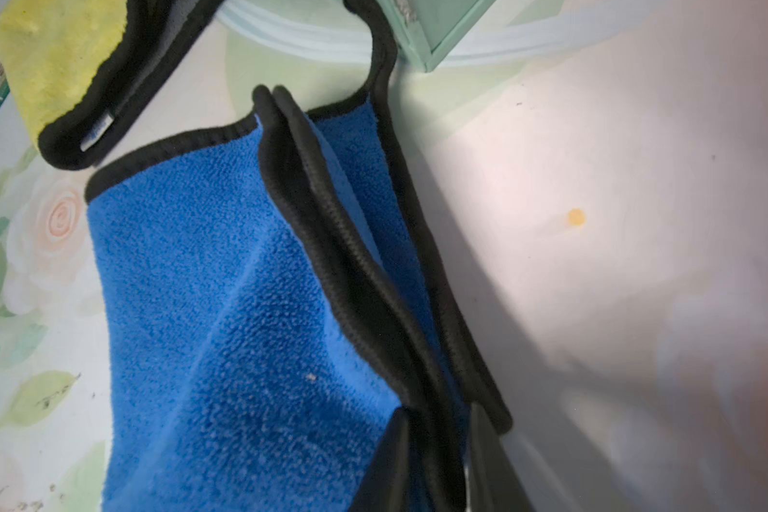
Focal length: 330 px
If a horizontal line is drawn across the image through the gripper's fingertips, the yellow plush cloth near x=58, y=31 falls above it.
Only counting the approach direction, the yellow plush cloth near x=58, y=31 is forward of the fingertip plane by 19.8 centimeters.
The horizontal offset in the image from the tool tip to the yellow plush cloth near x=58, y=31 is 26.2 centimeters left.
